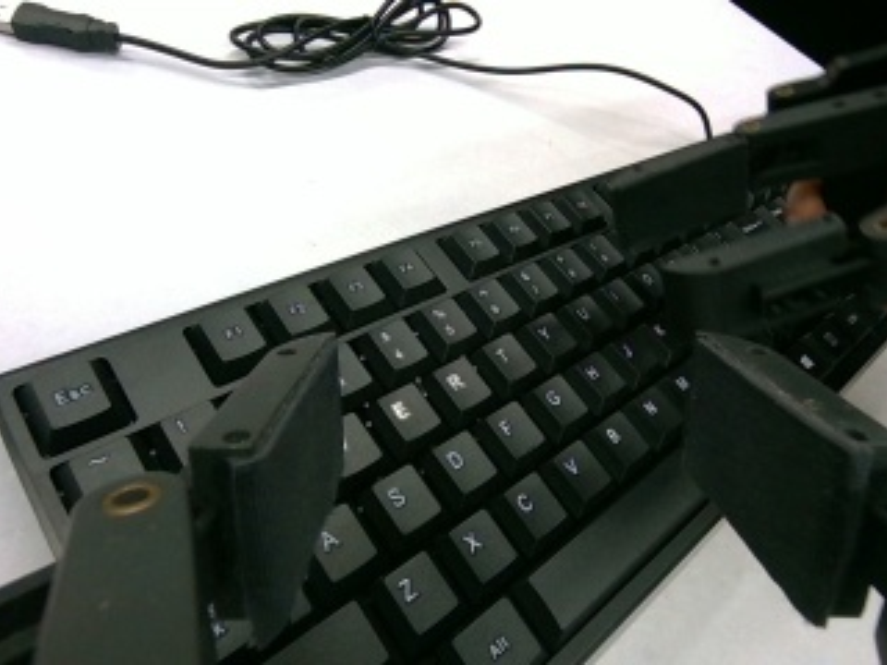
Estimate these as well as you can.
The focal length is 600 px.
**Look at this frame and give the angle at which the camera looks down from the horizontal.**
50°.

